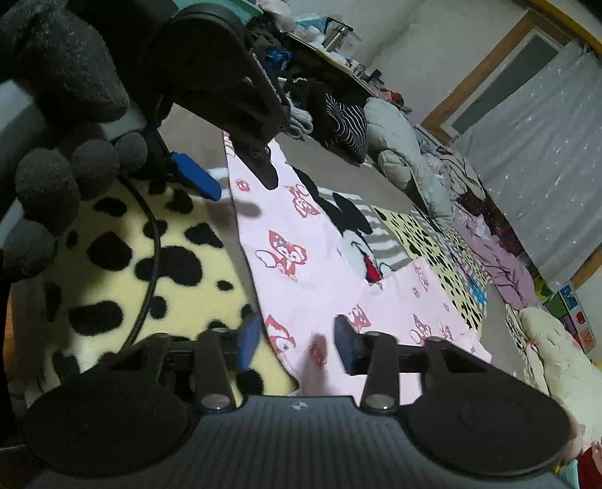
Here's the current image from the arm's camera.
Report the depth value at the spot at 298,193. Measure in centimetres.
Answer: 29.2 centimetres
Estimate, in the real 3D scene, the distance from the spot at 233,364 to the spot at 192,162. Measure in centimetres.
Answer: 15.2 centimetres
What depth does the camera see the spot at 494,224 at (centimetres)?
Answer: 140.9 centimetres
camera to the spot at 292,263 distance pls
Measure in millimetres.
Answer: 214 millimetres
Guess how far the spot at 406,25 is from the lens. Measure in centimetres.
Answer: 159.9 centimetres
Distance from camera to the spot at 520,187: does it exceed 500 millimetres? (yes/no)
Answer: Yes
